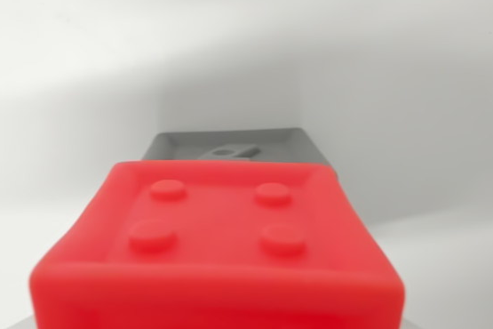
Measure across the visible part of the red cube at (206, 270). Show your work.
True size: about 5.4 cm
Opposite edges: (35, 270), (393, 270)
Size in the image = 393 - 35 = 358 px
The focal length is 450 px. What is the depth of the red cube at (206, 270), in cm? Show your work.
Distance = focal length * true size / size in the image = 450 * 5.4 / 358 = 6.8 cm
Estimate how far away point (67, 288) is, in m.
0.067
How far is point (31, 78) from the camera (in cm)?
16.0
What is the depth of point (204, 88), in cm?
16.0
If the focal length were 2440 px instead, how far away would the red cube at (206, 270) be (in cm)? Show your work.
Distance = focal length * true size / size in the image = 2440 * 5.4 / 358 = 36.8 cm
